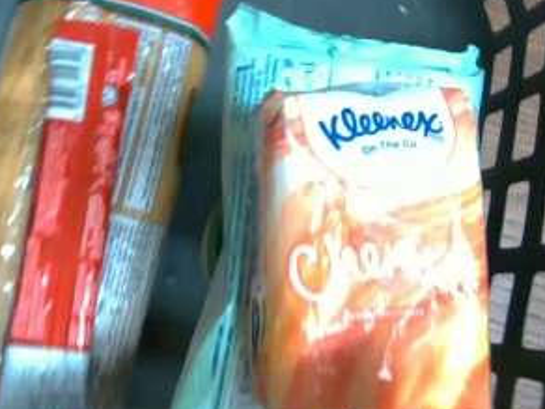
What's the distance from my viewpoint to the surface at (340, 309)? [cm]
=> 13.3 cm, roughly.
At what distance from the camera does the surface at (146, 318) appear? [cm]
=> It's roughly 24.2 cm from the lens.
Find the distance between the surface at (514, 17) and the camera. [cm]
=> About 26.8 cm from the camera.
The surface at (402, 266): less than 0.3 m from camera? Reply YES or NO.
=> YES
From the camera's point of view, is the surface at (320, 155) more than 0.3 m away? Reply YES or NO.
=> NO
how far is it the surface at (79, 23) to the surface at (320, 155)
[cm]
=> approx 14.3 cm
